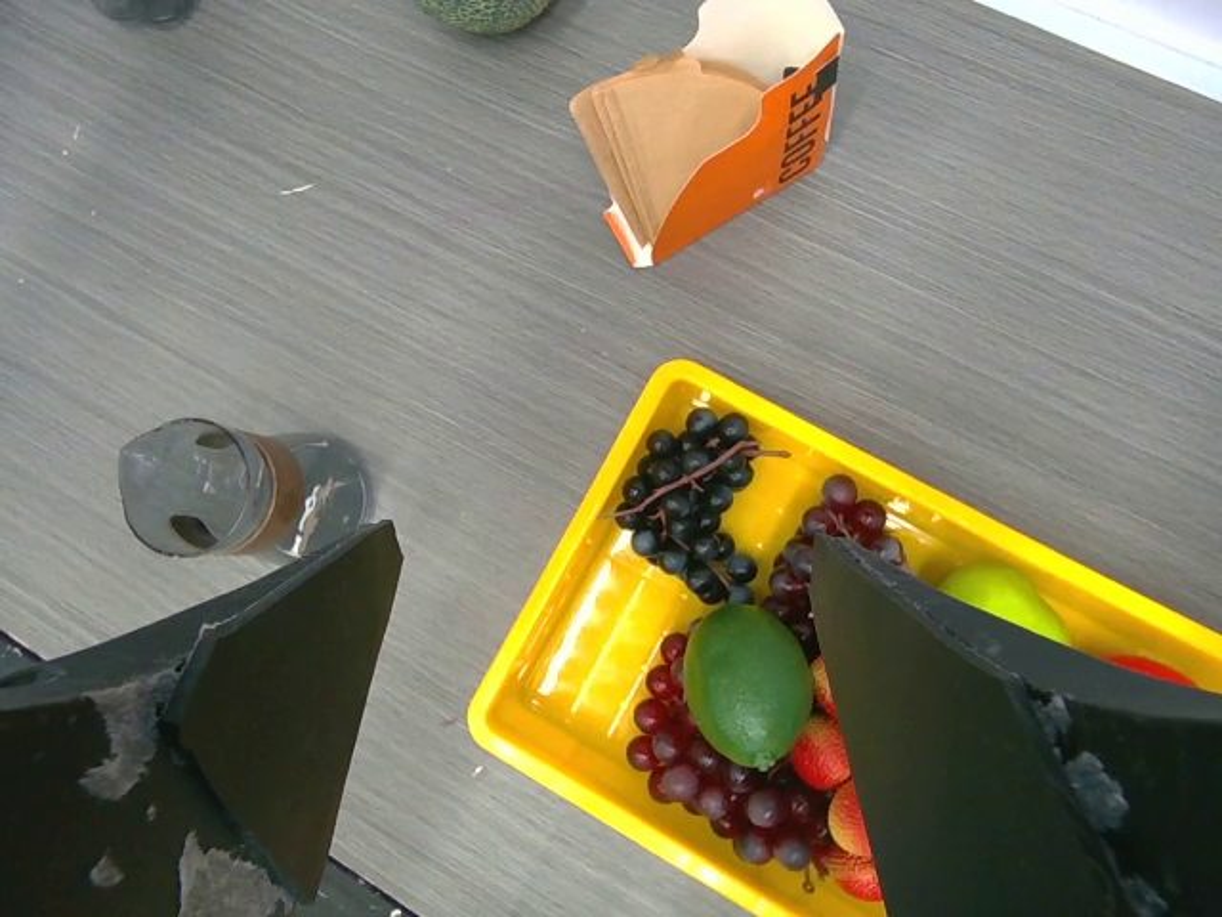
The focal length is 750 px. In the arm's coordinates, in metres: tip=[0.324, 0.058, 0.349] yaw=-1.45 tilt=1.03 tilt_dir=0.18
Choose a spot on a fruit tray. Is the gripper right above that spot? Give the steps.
Fruit tray: pixel (558, 696)
Where the gripper would land: (658, 564)
Error right in the image ≈ -0.064 m
Error up in the image ≈ -0.083 m
Image right, in the arm's axes = (cos(yaw), sin(yaw)) = (cos(-1.45), sin(-1.45)) = (0.121, -0.993)
Image up, in the arm's axes = (-sin(yaw), cos(yaw)) = (0.993, 0.121)
Move = error right · image right + error up · image up = -0.064 · (0.121, -0.993) + (-0.083) · (0.993, 0.121) = (-0.090, 0.054) m
Goal = tip + move = (0.324, 0.058) + (-0.090, 0.054) = (0.234, 0.112) m
Distance to move = √((-0.090)² + 0.054²) = 0.105 m
Lined up (within 0.02 m)? 0.105 ≥ 0.02, so no
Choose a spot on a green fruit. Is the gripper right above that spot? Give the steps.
Green fruit: pixel (749, 686)
Where the gripper would land: (658, 564)
Error right in the image ≈ 0.047 m
Error up in the image ≈ -0.060 m
Image right, in the arm's axes = (cos(yaw), sin(yaw)) = (cos(-1.45), sin(-1.45)) = (0.121, -0.993)
Image up, in the arm's axes = (-sin(yaw), cos(yaw)) = (0.993, 0.121)
Move = error right · image right + error up · image up = 0.047 · (0.121, -0.993) + (-0.060) · (0.993, 0.121) = (-0.054, -0.054) m
Goal = tip + move = (0.324, 0.058) + (-0.054, -0.054) = (0.270, 0.004) m
Distance to move = √((-0.054)² + (-0.054)²) = 0.076 m
Lined up (within 0.02 m)? 0.076 ≥ 0.02, so no
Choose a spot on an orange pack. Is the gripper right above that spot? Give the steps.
Orange pack: pixel (707, 128)
Where the gripper would land: (658, 564)
Error right in the image ≈ 0.032 m
Error up in the image ≈ 0.257 m
Image right, in the arm's axes = (cos(yaw), sin(yaw)) = (cos(-1.45), sin(-1.45)) = (0.121, -0.993)
Image up, in the arm's axes = (-sin(yaw), cos(yaw)) = (0.993, 0.121)
Move = error right · image right + error up · image up = 0.032 · (0.121, -0.993) + 0.257 · (0.993, 0.121) = (0.259, -0.001) m
Goal = tip + move = (0.324, 0.058) + (0.259, -0.001) = (0.583, 0.057) m
Distance to move = √(0.259² + (-0.001)²) = 0.259 m
Lined up (within 0.02 m)? 0.259 ≥ 0.02, so no
